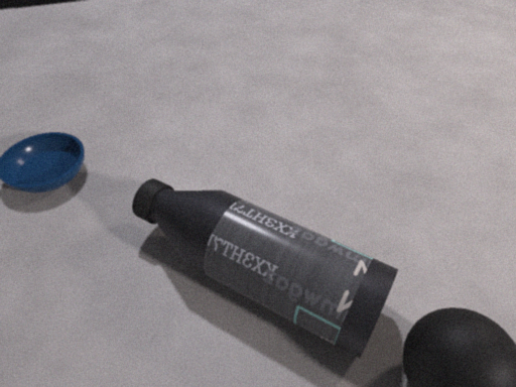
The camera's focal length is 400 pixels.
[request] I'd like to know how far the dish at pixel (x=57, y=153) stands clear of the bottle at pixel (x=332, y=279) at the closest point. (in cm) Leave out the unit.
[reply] 7.8
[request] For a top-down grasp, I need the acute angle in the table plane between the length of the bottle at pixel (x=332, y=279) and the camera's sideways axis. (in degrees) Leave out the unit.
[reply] 31
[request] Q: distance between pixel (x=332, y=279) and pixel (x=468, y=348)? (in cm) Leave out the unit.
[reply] 7.0
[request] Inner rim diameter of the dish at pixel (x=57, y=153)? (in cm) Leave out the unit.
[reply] 6.2
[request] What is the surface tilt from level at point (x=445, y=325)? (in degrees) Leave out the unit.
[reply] 36
